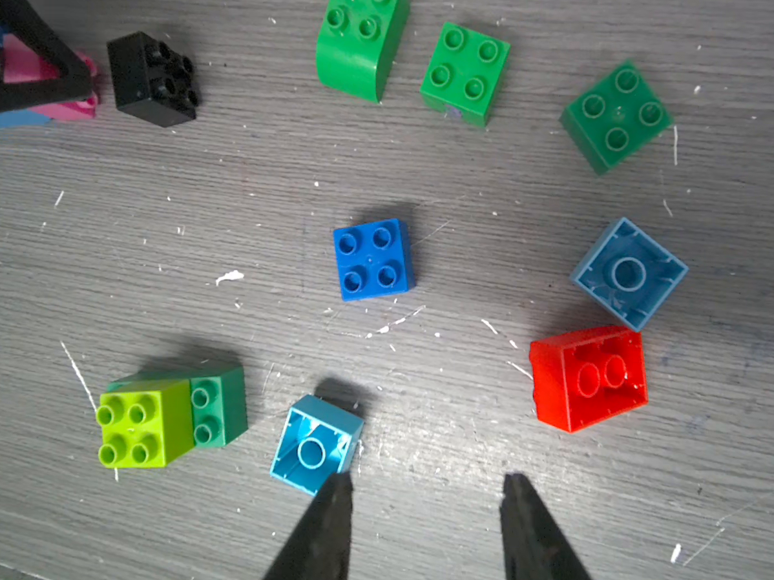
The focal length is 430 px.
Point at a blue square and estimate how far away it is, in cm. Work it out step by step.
Pixel: (627, 270)
Endpoints: (603, 305), (654, 241)
Size in the image = √((654 - 603)² + (305 - 241)²) = 82 px
True size ≈ 3.2 cm
Depth = focal length · true size / size in the image = 430 · 3.2 / 82 = 16.8 cm
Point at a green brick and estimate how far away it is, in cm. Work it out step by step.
Pixel: (468, 58)
Endpoints: (431, 63), (498, 85)
Size in the image = √((498 - 431)² + (85 - 63)²) = 71 px
True size ≈ 3.1 cm
Depth = focal length · true size / size in the image = 430 · 3.1 / 71 = 18.8 cm
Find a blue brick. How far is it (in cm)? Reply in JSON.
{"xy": [322, 432], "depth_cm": 20.1}
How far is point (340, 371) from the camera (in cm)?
21.9
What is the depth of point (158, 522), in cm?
23.6
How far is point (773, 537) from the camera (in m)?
0.187
